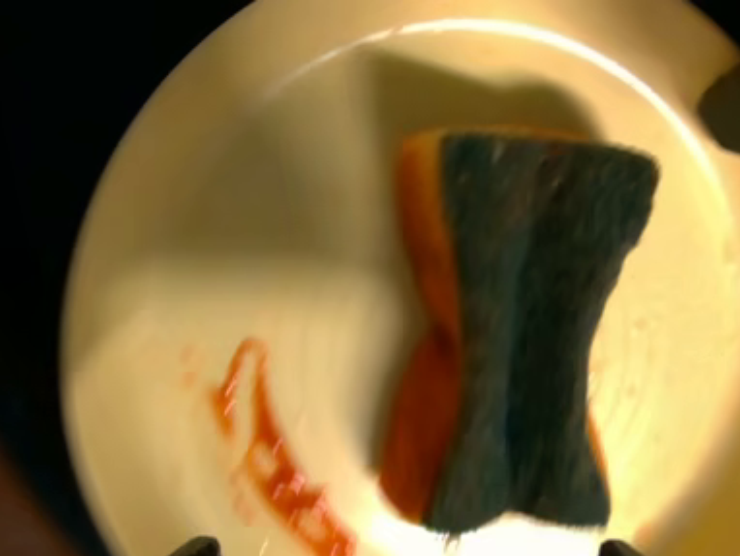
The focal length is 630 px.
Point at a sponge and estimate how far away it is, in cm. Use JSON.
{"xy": [525, 202], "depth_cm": 12.7}
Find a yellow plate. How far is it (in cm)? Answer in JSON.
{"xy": [237, 250], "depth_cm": 14.6}
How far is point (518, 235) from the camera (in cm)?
12.8
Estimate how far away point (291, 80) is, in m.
0.139
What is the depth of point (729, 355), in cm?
17.8
